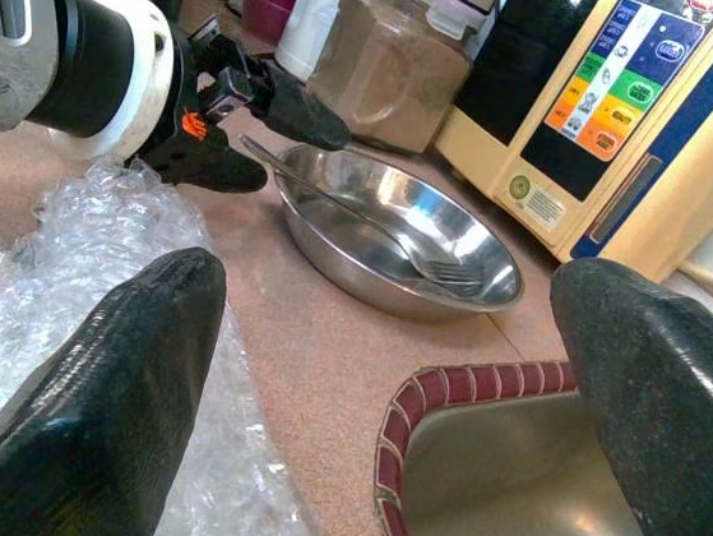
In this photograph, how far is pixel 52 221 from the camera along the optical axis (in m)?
0.159

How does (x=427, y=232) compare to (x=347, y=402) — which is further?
(x=427, y=232)

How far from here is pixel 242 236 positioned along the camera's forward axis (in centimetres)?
27.0

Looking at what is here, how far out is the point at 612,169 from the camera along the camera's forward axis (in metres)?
0.357

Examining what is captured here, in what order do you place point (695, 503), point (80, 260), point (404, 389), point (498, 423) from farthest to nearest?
point (498, 423) > point (404, 389) > point (80, 260) > point (695, 503)

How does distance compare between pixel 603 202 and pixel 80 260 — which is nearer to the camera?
pixel 80 260

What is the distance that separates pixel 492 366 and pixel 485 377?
0.011 metres

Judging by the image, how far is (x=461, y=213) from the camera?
0.352 m

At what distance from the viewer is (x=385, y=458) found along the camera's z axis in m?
0.191

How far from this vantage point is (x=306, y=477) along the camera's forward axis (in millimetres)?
171

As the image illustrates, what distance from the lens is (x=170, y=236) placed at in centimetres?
16.8

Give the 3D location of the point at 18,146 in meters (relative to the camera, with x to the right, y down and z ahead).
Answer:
(-0.171, -0.062, 0.251)

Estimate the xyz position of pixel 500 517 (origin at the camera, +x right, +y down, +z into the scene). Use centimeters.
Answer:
(10.4, 18.0, 37.3)

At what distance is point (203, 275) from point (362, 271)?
0.509ft

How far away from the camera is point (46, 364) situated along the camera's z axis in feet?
0.200

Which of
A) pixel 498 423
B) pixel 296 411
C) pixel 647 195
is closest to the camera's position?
pixel 296 411

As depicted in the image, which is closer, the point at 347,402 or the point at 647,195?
the point at 347,402

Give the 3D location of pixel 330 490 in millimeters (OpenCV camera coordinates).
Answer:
(-9, 74, 171)

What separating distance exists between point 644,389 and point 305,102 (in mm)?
201

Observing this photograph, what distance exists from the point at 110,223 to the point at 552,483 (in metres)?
0.368

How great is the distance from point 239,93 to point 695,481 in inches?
7.21

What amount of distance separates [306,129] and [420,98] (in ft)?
0.789

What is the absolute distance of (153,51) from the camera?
0.559 ft
